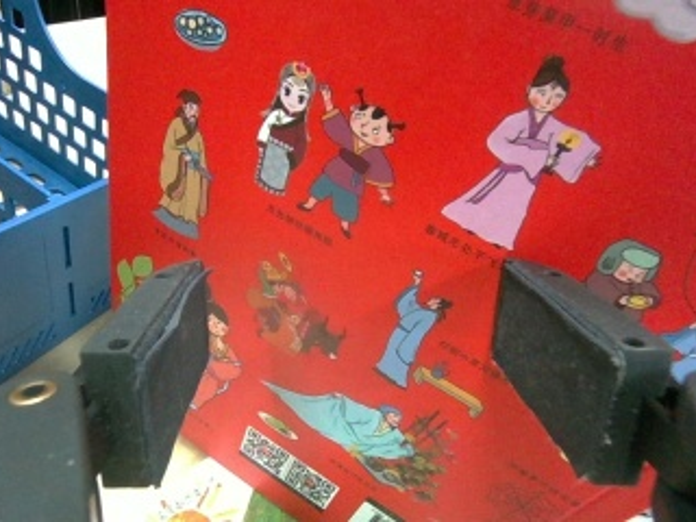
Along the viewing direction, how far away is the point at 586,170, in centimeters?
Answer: 9.9 centimeters
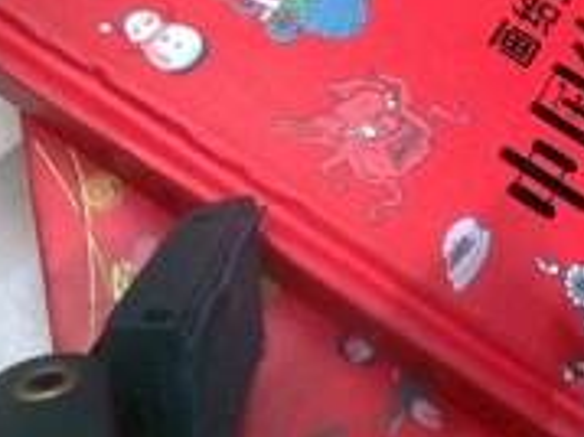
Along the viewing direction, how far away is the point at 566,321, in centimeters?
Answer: 9.5 centimeters
